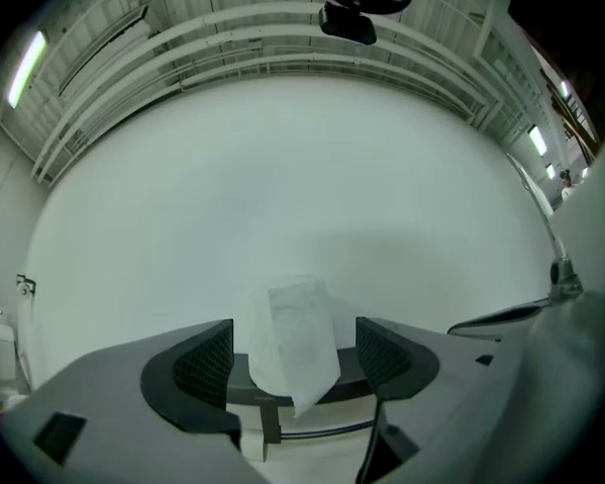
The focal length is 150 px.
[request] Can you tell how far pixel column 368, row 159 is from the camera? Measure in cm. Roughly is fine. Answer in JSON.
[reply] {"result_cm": 35}
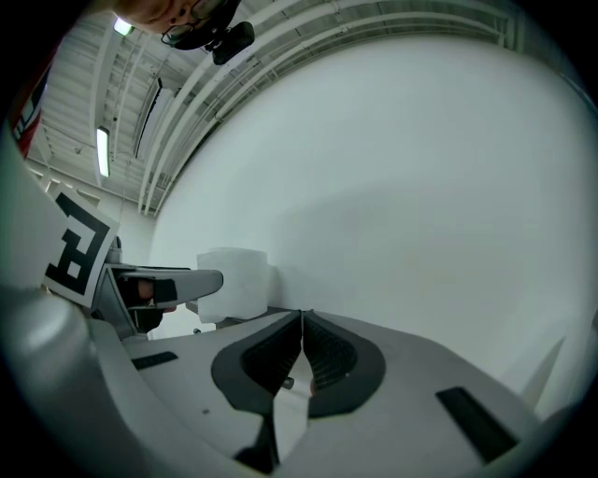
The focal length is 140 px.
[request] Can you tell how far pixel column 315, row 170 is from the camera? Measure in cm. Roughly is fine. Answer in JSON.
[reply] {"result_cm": 24}
